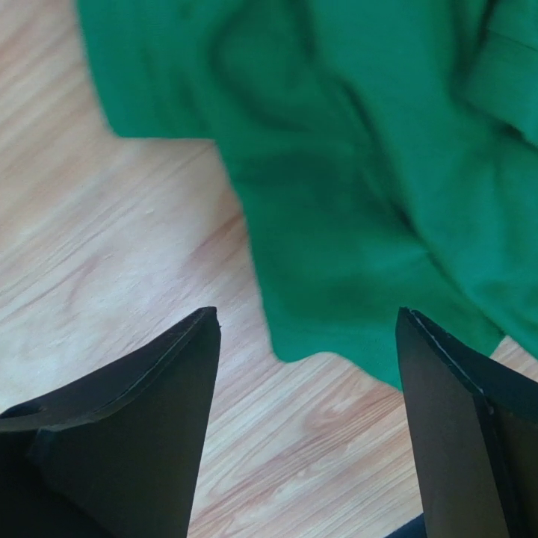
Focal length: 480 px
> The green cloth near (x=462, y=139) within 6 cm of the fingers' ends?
No.
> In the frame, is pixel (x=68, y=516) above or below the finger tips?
Below.
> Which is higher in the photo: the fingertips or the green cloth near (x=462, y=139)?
The green cloth near (x=462, y=139).
